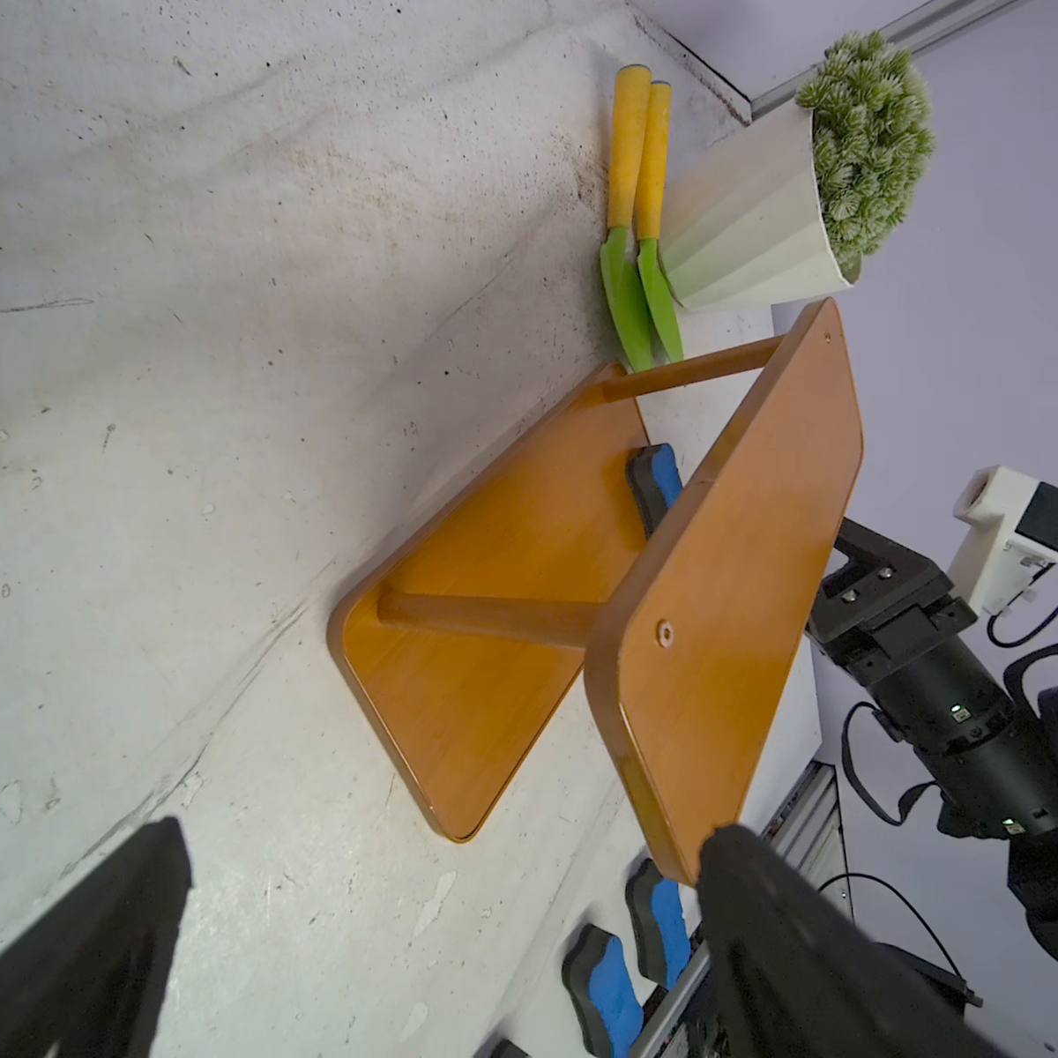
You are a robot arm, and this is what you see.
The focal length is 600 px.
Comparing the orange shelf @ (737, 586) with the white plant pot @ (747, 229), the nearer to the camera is the orange shelf.
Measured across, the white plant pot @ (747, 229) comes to 11 centimetres.
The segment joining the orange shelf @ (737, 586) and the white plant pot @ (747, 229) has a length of 34 centimetres.
